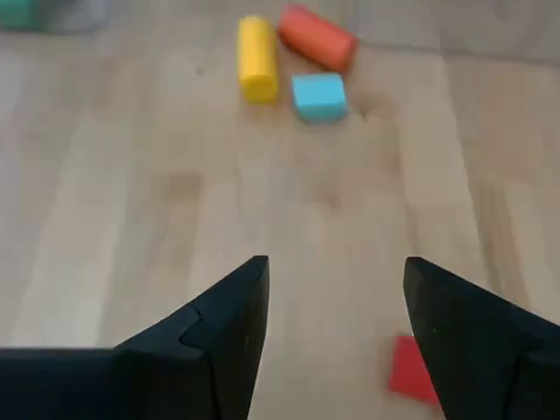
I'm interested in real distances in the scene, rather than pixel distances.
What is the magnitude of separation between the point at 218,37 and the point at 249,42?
0.052 metres

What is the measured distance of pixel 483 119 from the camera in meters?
0.288

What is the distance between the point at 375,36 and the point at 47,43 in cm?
27.0

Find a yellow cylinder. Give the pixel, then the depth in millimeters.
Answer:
(257, 57), 276 millimeters

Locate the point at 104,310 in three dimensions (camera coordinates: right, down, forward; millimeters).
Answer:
(-102, 59, 225)

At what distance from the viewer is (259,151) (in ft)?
0.895

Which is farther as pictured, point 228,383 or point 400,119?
point 400,119

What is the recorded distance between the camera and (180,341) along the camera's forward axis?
63mm

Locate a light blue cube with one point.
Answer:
(319, 96)

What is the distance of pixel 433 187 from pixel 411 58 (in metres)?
0.124

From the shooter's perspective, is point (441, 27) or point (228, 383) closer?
point (228, 383)

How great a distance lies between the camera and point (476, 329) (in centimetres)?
6.7

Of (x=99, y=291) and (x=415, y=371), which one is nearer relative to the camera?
(x=415, y=371)

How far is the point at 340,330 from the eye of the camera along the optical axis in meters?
0.221

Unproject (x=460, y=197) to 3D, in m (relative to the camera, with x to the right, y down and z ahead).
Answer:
(0.127, -0.009, 0.258)

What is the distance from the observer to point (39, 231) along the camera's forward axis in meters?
0.246

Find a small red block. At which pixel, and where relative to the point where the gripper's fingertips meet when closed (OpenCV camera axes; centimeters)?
[407, 372], offset (5.0, 6.5, 8.4)

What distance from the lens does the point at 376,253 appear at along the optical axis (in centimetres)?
24.1

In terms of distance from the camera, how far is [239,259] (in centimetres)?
23.9

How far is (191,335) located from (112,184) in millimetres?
222
